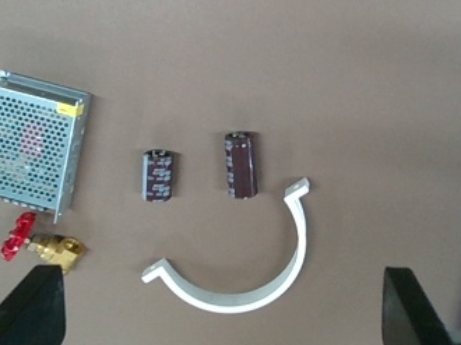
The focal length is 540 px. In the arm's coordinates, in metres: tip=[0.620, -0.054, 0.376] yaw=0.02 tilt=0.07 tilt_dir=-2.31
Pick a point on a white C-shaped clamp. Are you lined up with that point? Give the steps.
White C-shaped clamp: pixel (240, 302)
Spot straight below the gripper: (266, 101)
Error right in the picture ~ -0.030 m
Error up in the picture ~ -0.211 m
Picture right, in the arm's axes = (cos(yaw), sin(yaw)) = (cos(0.02), sin(0.02)) = (1.000, 0.020)
Picture up, in the arm's axes = (-sin(yaw), cos(yaw)) = (-0.020, 1.000)
Move = error right * picture right + error up * picture up = -0.030 * (1.000, 0.020) + (-0.211) * (-0.020, 1.000) = (-0.026, -0.212) m
New position = tip + move = (0.620, -0.054) + (-0.026, -0.212) = (0.594, -0.266) m
Distance to move = sqrt((-0.026)**2 + (-0.212)**2) = 0.214 m
Lined up (within 0.02 m)? 0.214 >= 0.02, so no
